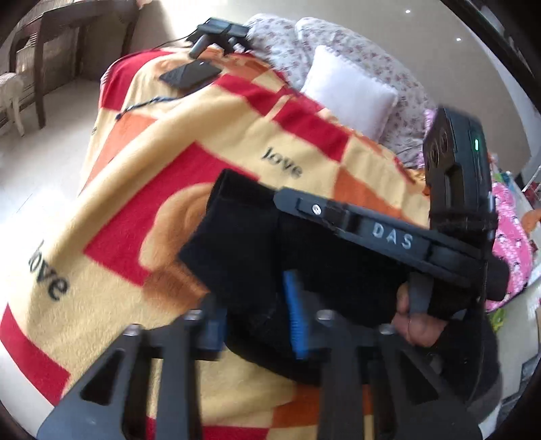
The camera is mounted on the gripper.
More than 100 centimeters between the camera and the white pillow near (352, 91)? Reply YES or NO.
NO

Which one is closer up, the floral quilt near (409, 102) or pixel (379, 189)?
pixel (379, 189)

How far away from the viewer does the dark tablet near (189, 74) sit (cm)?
about 34.2 centimeters

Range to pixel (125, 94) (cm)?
about 32.8 centimeters

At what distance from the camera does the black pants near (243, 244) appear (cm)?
about 13.6 centimeters

